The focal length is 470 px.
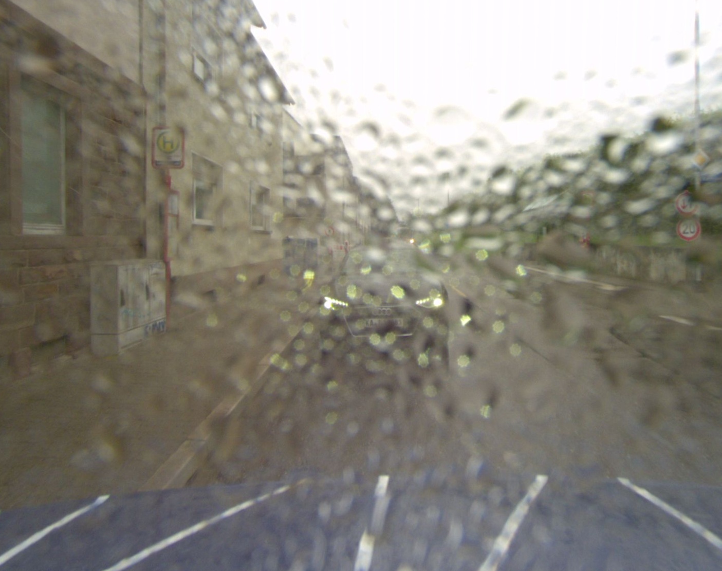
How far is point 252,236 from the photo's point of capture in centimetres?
1282

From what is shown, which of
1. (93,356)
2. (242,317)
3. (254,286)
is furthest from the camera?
(254,286)

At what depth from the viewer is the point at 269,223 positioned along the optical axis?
15.1 meters

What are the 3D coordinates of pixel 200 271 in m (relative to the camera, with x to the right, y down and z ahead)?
(-3.13, -0.31, 9.36)

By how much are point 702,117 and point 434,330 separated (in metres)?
12.4

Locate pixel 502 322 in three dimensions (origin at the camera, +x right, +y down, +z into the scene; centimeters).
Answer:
(266, 66, 871)

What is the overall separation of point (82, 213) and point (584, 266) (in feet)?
60.0

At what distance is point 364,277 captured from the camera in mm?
8495

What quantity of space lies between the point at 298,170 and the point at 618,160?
20.0 metres

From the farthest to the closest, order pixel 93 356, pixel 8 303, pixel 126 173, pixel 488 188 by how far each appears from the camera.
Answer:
pixel 488 188, pixel 126 173, pixel 93 356, pixel 8 303

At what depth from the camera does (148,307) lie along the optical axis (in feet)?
21.5

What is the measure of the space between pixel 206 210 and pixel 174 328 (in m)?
3.48

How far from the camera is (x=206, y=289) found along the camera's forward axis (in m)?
9.70

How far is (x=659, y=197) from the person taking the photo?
15.7m

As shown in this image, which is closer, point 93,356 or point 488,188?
point 93,356

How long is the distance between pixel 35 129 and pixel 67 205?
892 millimetres

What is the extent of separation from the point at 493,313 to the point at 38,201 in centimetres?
784

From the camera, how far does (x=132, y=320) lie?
6.19 meters

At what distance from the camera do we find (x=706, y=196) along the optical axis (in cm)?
1329

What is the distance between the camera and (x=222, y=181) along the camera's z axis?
10492mm

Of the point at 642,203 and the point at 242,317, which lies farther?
the point at 642,203

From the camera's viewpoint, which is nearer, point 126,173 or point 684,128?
point 126,173

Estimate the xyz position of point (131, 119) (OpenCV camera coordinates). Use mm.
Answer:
(-3274, -2390, 6689)
